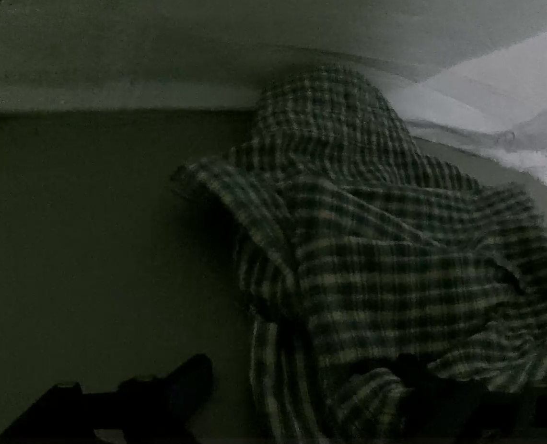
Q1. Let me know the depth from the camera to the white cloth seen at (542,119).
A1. 327 millimetres

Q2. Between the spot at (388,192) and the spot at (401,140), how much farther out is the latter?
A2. 59 millimetres

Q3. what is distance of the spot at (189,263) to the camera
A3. 178 millimetres

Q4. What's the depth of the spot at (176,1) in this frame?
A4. 231 millimetres

